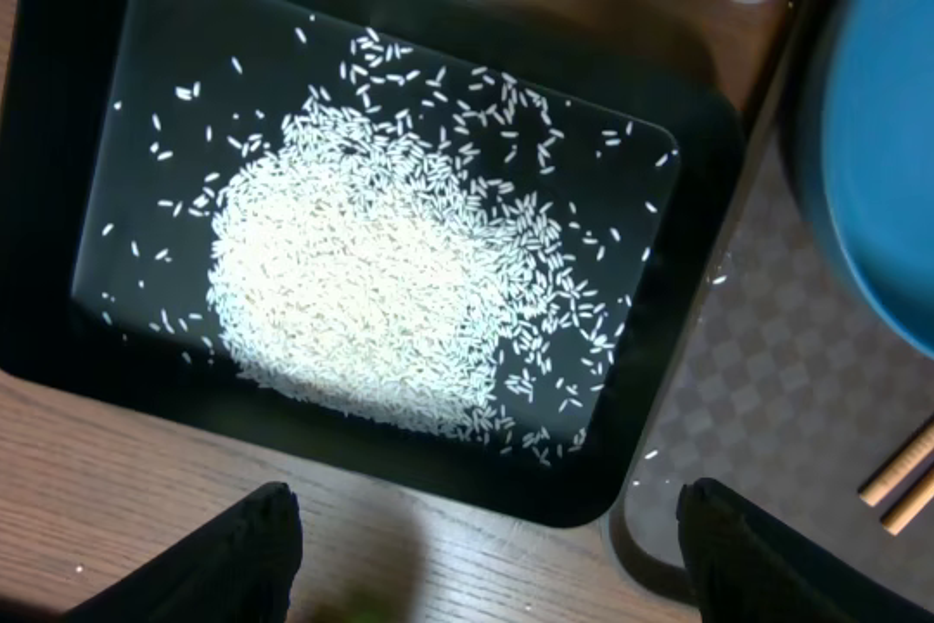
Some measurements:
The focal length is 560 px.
Centering the claw on the blue dish near <924, 154> means moving it 200 millimetres to the right and 26 millimetres up.
